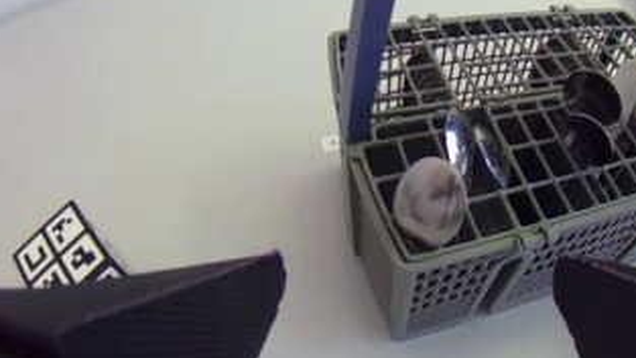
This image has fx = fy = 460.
pixel (173, 76) observed depth: 422 mm
pixel (273, 200) observed depth: 333 mm
pixel (439, 204) observed depth: 168 mm
pixel (210, 171) observed depth: 353 mm
